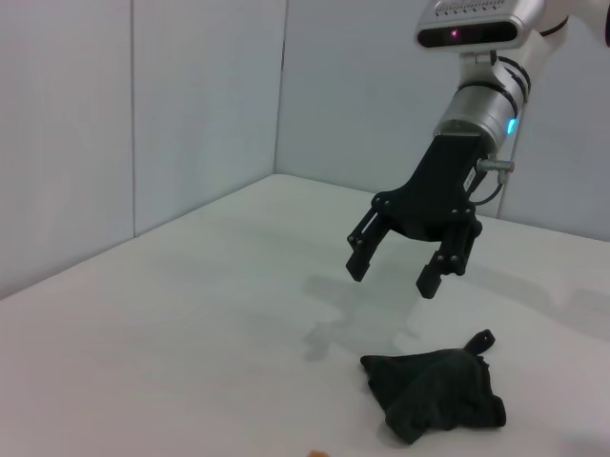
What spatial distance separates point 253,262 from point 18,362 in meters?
0.28

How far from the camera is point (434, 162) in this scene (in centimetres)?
47.4

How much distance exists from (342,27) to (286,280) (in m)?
0.46

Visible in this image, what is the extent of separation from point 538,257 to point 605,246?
0.14 metres

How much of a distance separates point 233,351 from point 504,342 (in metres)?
0.27

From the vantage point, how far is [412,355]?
51.8 cm

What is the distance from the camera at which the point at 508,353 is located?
1.824 feet

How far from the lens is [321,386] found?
476 mm

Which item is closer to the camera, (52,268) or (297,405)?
(297,405)

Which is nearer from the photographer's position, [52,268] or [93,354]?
[93,354]

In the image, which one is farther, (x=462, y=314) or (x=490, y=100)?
(x=462, y=314)

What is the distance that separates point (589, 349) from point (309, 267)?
0.30 m

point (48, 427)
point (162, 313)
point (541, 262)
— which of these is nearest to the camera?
point (48, 427)

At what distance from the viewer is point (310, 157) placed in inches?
39.30

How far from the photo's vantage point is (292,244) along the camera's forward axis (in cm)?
75.0

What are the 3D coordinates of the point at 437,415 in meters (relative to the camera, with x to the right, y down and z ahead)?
(0.102, 0.136, 0.430)

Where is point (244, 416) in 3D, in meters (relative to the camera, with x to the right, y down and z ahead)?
(-0.040, 0.138, 0.433)

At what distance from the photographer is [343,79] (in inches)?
36.59

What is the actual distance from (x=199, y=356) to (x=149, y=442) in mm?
106

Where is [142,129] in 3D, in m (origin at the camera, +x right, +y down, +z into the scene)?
(-0.182, -0.118, 0.680)

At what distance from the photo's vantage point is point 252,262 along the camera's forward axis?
685mm

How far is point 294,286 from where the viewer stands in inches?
25.13

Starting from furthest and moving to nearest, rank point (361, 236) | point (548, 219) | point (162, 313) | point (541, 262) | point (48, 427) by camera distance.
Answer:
point (548, 219), point (541, 262), point (162, 313), point (361, 236), point (48, 427)
